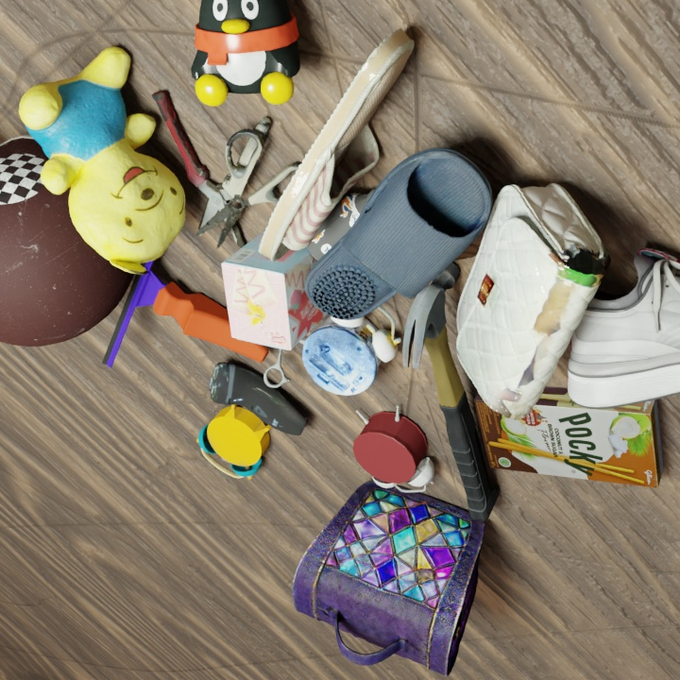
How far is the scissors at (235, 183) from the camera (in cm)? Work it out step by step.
Edge pixels: (156, 91), (242, 245)
Actual span across the view: about 19.0 cm
Span in the image = sqrt((242 - 156)^2 + (245 - 91)^2) = 176 px
Focal length: about 870 px
Depth = focal length * actual span / span in the image = 870 * 19.0 / 176 = 93.9 cm
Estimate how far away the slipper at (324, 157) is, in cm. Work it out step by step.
Edge pixels: (413, 39), (273, 258)
Actual span across the view: about 24.2 cm
Span in the image = sqrt((413 - 273)^2 + (258 - 39)^2) = 260 px
Depth = focal length * actual span / span in the image = 870 * 24.2 / 260 = 81.0 cm
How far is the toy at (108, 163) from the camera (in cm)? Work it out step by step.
Edge pixels: (65, 78), (142, 274)
Actual span across the view: about 22.2 cm
Span in the image = sqrt((142 - 65)^2 + (274 - 78)^2) = 211 px
Depth = focal length * actual span / span in the image = 870 * 22.2 / 211 = 91.5 cm
